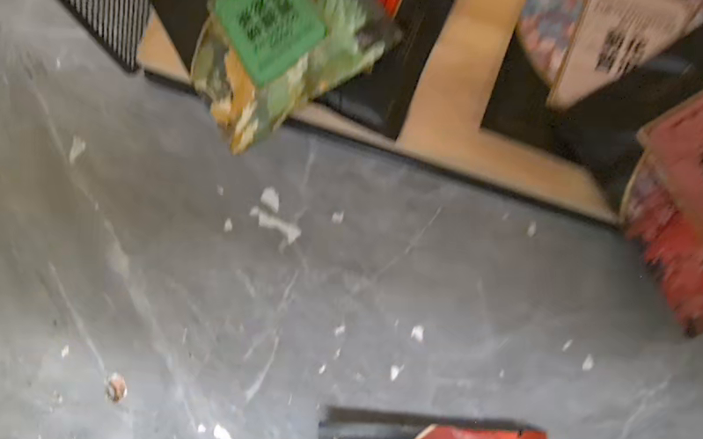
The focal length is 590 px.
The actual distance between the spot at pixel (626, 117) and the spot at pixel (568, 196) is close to three centimetres.
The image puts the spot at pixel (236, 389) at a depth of twenty-four centimetres.
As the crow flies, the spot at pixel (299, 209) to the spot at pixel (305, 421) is eight centimetres.
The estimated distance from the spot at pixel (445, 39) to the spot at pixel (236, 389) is sixteen centimetres.
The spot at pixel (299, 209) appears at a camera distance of twenty-five centimetres.
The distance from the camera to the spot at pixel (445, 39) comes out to twenty-five centimetres.
